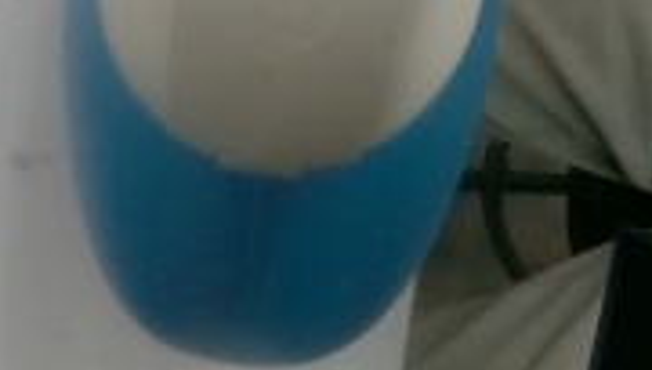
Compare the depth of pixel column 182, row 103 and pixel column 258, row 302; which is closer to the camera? Pixel column 182, row 103
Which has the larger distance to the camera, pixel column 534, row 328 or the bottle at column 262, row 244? Pixel column 534, row 328
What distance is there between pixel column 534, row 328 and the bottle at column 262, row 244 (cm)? About 43.4 cm
